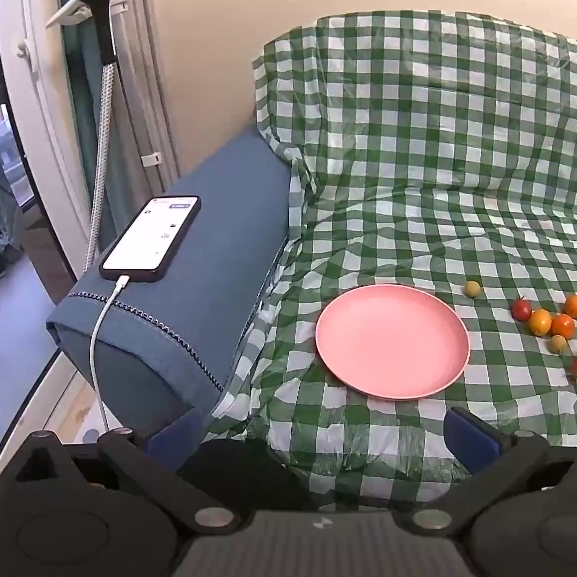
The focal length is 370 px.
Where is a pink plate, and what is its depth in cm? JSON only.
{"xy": [394, 342], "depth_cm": 49.0}
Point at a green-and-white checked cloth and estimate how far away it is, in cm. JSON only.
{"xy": [449, 149], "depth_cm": 70.6}
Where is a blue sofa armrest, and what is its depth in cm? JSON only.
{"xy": [169, 335], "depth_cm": 32.6}
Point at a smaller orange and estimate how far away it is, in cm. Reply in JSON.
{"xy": [563, 324], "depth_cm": 47.0}
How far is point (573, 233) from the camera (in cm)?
68.4
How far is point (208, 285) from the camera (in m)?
0.39
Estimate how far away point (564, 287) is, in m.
0.57
